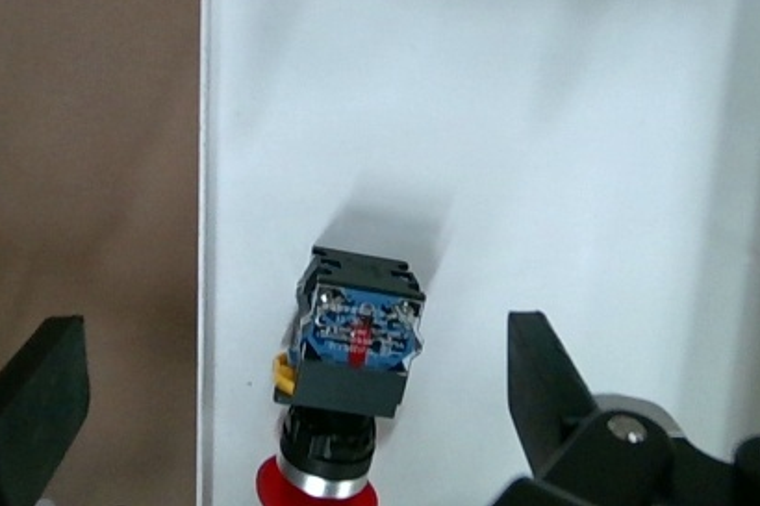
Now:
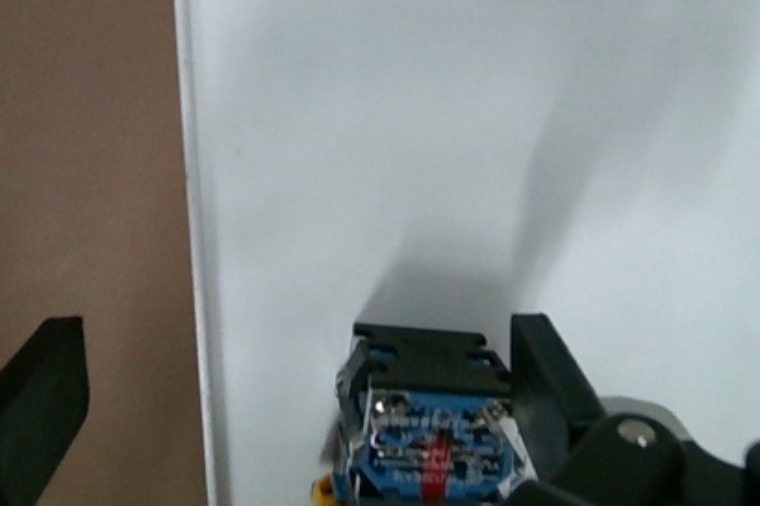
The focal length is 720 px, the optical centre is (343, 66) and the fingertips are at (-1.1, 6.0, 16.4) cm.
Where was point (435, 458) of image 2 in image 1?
[359, 335]
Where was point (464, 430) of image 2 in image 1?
[381, 318]
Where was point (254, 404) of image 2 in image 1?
[236, 298]
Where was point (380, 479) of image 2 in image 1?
[320, 346]
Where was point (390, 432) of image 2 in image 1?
[329, 315]
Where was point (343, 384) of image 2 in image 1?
[301, 286]
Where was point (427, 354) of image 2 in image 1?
[362, 268]
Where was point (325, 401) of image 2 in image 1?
[288, 300]
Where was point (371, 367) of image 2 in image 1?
[320, 271]
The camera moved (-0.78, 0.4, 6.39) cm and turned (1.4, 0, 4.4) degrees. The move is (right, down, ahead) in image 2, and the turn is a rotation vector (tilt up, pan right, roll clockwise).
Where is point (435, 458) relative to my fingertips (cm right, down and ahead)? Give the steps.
Match in image 1: (359, 335)
Lens distortion: small
Without the rotation = (359, 335) rotated by (-1.4, 0, -4.4) degrees = (381, 353)
Shift in y = 353 - 458 = -105 px
Pixels from centre = 353 - 66 = 287 px
Depth = (focal length · move down - pixels from centre · move ahead) / shift = (720 · 0.4 - 287 · 6.39) / (-105) = (288 - 1833.93) / (-105) = -1545.93 / (-105) = 14.7 cm
Right of the camera = (x - centre x) · depth / focal length = (435 - 343) · 14.7 / 720 = 1.9 cm
Down from the camera = (y - centre y) · depth / focal length = (458 - 66) · 14.7 / 720 = 8.0 cm
From the fingertips = (right, down, depth) - fingertips = (1.9, 8.0, 14.7) - (-1.1, 6.0, 16.4) = (3.0, 2.0, -1.7) cm
Between the fingers? no
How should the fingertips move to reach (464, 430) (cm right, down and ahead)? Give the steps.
Match in image 1: (381, 318)
Lens distortion: small
Without the rotation = (381, 318) rotated by (-1.4, 0, -4.4) degrees = (401, 334)
Shift in y = 334 - 430 = -96 px
Pixels from centre = 334 - 66 = 268 px
Depth = (focal length · move down - pixels from centre · move ahead) / shift = (720 · 0.4 - 268 · 6.39) / (-96) = (288 - 1712.52) / (-96) = -1424.52 / (-96) = 14.8 cm
Right of the camera = (x - centre x) · depth / focal length = (464 - 343) · 14.8 / 720 = 2.5 cm
Down from the camera = (y - centre y) · depth / focal length = (430 - 66) · 14.8 / 720 = 7.5 cm
From the fingertips = (right, down, depth) - fingertips = (2.5, 7.5, 14.8) - (-1.1, 6.0, 16.4) = (3.6, 1.5, -1.6) cm
Between the fingers? maybe
